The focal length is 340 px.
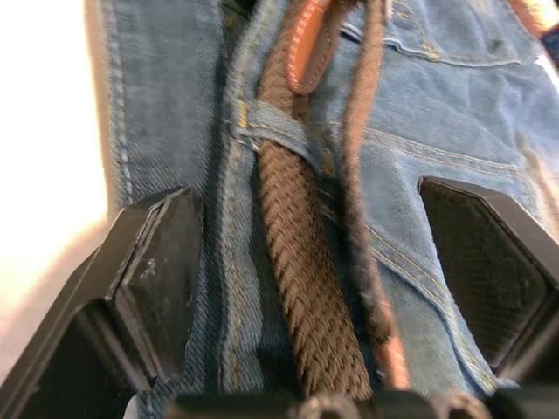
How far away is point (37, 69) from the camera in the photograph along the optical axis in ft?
0.326

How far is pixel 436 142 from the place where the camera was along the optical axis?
0.652ft

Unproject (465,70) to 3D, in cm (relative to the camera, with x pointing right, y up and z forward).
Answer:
(14.3, 10.5, 26.2)

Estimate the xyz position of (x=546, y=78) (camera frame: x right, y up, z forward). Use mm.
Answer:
(262, 127, 335)

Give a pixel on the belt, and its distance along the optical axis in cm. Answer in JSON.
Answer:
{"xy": [302, 262], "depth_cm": 9.5}

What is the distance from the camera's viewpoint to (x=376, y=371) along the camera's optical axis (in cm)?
9.9

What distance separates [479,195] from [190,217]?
2.65 inches

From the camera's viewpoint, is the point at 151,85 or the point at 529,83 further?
the point at 529,83

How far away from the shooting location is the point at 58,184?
0.092 meters

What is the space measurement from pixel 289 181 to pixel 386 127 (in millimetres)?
91

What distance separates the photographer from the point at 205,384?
0.085 meters

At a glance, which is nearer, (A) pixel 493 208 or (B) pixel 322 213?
(A) pixel 493 208

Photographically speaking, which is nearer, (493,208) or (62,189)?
(493,208)

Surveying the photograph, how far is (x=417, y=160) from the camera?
0.587 feet

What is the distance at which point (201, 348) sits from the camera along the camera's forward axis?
0.289 feet

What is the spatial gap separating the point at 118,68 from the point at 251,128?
0.157 feet

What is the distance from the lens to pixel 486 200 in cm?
7.2

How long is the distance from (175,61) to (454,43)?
0.244m
